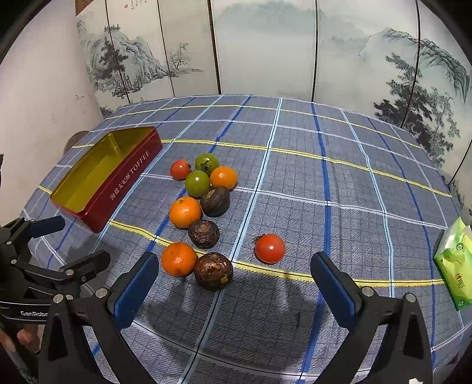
Q1. Claim one: the tangerine at pixel [185, 211] sits left of the red tomato at pixel [269, 250]. Claim two: the tangerine at pixel [185, 211] sits right of the red tomato at pixel [269, 250]. Which claim is false, the first claim or the second claim?
A1. The second claim

Q2. Which side of the red tomato at pixel [269, 250], left or right in the camera view, faces away from the tangerine at pixel [185, 211]?
A2. Right

